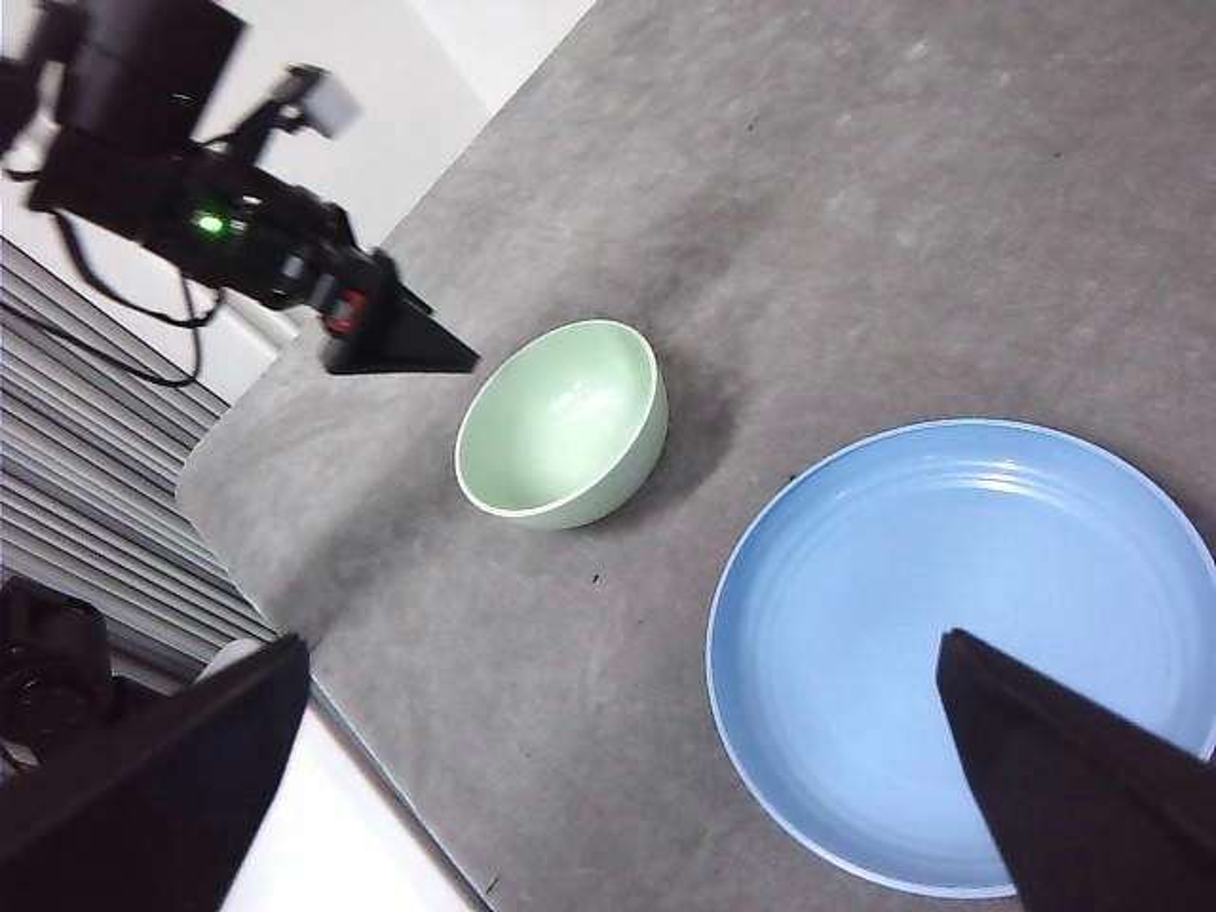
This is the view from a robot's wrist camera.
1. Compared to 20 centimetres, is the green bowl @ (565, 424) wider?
no
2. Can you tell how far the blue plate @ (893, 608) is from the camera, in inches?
It's about 14.7 inches away.
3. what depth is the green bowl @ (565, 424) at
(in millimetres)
About 550 millimetres from the camera.
